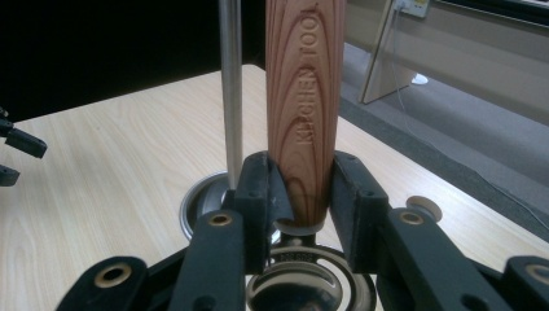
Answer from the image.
The handle seen at [304, 110] vs the surface at [140, 182]: is the first one farther from the camera?
No
What's the distance to the surface at [395, 237] from the camera position?
About 0.066 m
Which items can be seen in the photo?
Gripper fingers, a kitchen tool, a rod, round metal items and a table.
At what distance from the camera does the surface at [288, 139] appear?
About 0.091 m
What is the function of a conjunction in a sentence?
A conjunction joins words, phrases or clauses together.
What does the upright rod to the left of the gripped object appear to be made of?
The rod appears to be made of metal.
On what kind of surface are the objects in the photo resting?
They are resting on a table with a pale, wood-grained top.
is the pole seen at [231, 90] nearer to camera compared to the surface at [383, 254]
No
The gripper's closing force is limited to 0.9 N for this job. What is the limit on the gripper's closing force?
0.9 N.
